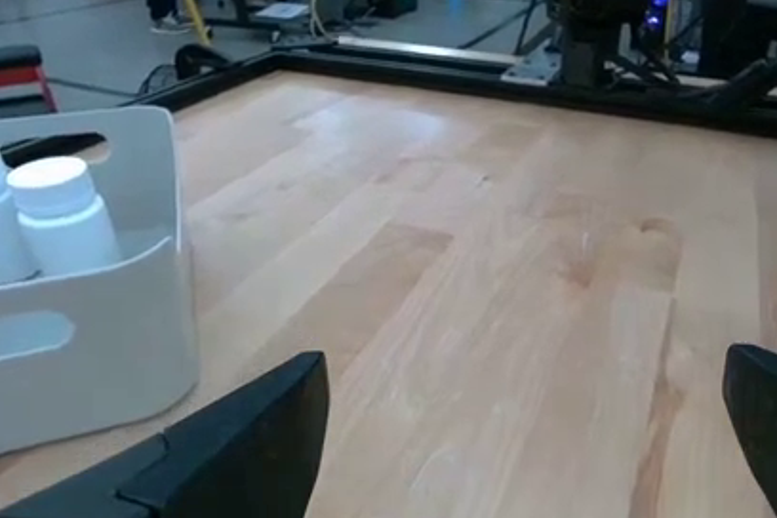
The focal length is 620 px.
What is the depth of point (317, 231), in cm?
41.6
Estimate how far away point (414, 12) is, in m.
5.040
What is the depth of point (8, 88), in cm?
290.1
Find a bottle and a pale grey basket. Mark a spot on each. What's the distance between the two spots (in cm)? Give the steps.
Bottle: at (65, 221), depth ≈ 32.1 cm
Pale grey basket: at (14, 366), depth ≈ 23.0 cm
Offset across the image ≈ 7.2 cm
Depth offset = 32.1 − 23.0 = 9.1 cm
Total distance = √(offset across the image² + depth offset²) = √(7.2² + 9.1²) = 11.6 cm
